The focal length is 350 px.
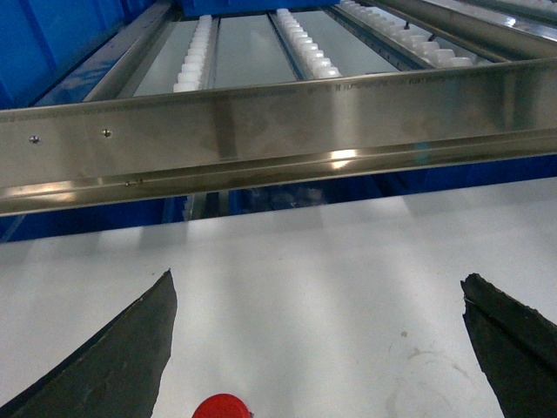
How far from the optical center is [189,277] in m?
0.37

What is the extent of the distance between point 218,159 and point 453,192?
29.3 centimetres

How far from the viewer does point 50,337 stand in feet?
1.08

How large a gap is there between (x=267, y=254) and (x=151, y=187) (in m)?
0.14

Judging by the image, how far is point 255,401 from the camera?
0.939 feet

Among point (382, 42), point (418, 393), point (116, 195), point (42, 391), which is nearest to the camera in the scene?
point (42, 391)

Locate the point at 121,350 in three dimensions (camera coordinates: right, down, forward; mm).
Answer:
(-35, 28, 74)

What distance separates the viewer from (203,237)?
40.2 centimetres

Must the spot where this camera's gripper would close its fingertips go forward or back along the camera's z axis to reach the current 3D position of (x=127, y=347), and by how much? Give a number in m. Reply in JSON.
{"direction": "back", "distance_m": 0.025}

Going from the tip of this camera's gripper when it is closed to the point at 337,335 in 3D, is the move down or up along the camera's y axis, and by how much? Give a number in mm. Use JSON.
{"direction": "down", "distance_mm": 84}

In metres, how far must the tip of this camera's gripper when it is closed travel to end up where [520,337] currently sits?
0.05

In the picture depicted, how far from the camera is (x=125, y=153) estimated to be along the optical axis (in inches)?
11.53

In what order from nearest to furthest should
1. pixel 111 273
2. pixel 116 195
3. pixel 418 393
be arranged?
pixel 418 393 < pixel 116 195 < pixel 111 273

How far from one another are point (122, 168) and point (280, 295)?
0.613 ft

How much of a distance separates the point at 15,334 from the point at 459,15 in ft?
2.14

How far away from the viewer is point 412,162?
35.2 centimetres

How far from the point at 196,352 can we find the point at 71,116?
219mm

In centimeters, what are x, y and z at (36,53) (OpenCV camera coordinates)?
(-24.8, -16.3, 34.8)

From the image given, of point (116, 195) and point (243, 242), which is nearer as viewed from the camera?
point (116, 195)

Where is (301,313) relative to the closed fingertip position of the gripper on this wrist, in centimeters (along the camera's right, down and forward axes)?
(0.5, 6.8, 23.8)

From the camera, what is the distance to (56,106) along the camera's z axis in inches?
10.36

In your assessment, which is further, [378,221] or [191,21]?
[191,21]

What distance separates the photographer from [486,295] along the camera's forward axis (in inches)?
3.52

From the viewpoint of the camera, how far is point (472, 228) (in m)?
0.40

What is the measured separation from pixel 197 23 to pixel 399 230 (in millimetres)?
521

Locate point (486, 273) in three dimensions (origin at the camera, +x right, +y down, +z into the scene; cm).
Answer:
(20.5, 5.6, 36.5)

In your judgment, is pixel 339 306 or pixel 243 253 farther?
pixel 243 253
